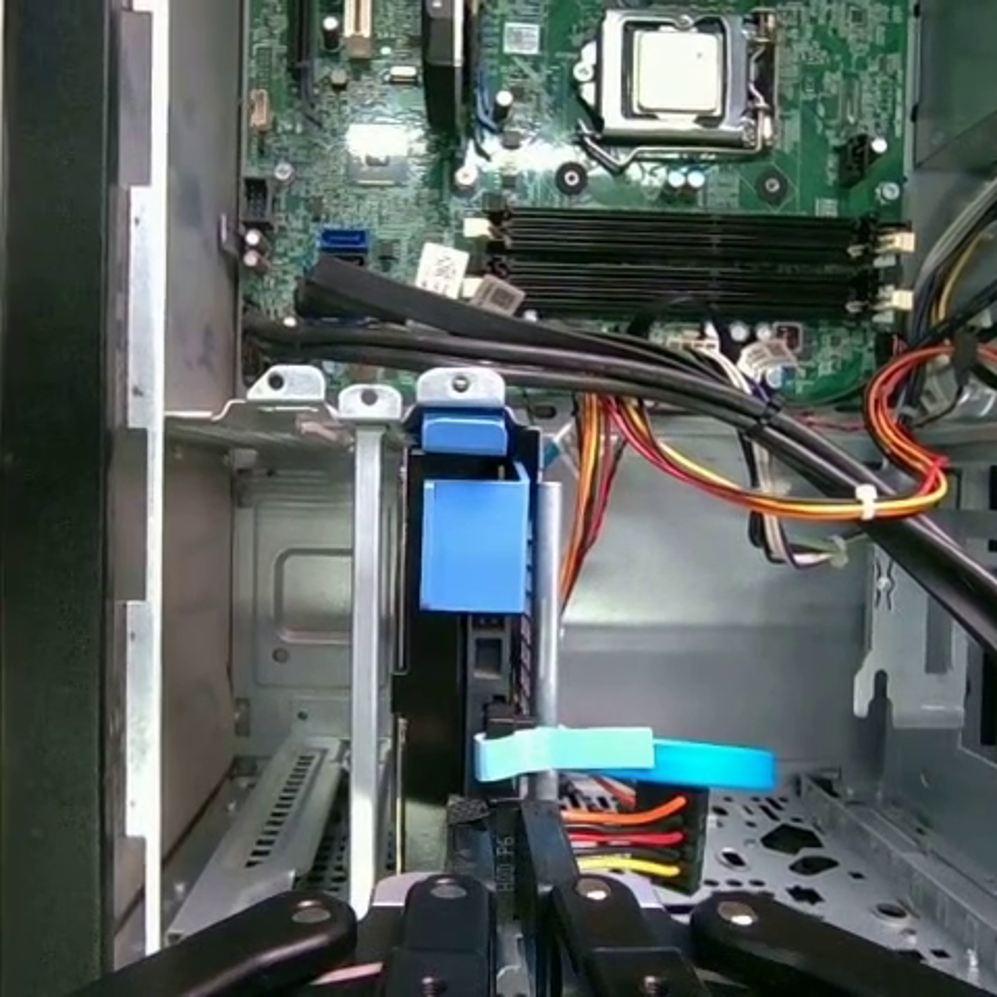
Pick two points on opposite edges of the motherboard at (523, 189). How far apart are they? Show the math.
True size ≈ 24.2 cm
Edges: (242, 180), (902, 203)
Apparent size = √((902 - 242)² + (203 - 180)²) = 660 px
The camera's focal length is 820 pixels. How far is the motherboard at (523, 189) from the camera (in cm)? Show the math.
Distance = focal length × true size / apparent size = 820 × 24.2 / 660 = 30.1 cm
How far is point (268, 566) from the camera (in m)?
0.314
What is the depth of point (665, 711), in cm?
32.1
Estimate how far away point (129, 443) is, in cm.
15.1
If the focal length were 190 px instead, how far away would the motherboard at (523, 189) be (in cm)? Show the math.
Distance = focal length × true size / apparent size = 190 × 24.2 / 660 = 7.0 cm
